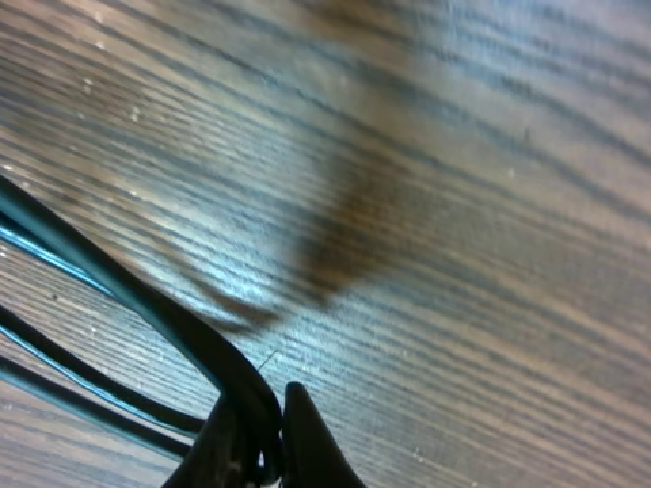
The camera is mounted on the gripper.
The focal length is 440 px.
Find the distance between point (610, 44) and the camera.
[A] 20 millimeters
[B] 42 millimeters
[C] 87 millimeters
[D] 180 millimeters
C
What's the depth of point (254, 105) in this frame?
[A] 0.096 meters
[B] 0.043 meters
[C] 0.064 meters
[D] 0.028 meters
A
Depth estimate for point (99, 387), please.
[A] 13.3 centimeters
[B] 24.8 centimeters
A
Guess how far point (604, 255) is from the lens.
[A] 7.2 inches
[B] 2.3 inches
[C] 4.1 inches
C
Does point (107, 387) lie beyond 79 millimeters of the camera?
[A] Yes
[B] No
A
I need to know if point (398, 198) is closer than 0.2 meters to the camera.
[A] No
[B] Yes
B
